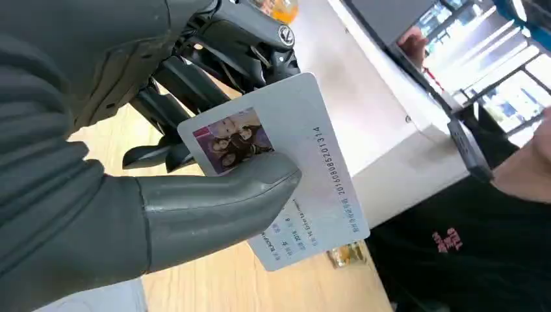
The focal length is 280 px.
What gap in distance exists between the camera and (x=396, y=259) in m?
0.645

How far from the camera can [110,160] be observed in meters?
0.310

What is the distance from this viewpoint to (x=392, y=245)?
0.659m

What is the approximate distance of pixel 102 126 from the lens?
0.327m

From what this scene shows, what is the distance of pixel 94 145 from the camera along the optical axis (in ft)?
1.007
